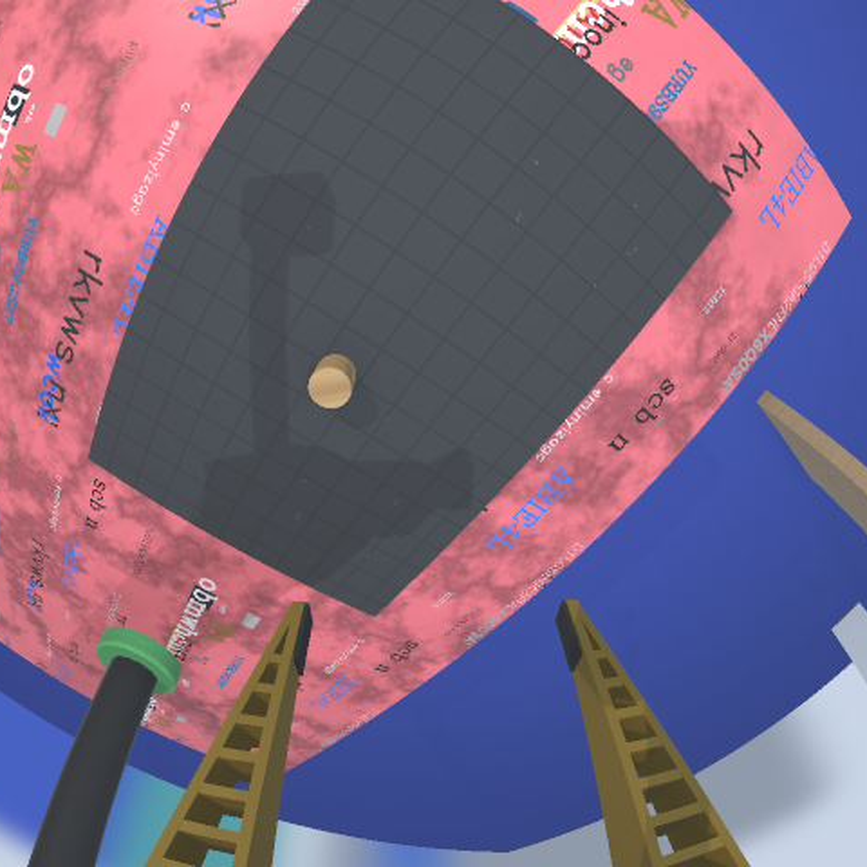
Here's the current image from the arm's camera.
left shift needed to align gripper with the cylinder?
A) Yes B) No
A
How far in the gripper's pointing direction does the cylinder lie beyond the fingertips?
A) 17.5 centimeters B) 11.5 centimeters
B
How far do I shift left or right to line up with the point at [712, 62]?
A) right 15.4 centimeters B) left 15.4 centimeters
A
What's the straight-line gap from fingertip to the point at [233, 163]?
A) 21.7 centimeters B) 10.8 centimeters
A
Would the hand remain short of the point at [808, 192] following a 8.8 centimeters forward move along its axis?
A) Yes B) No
A
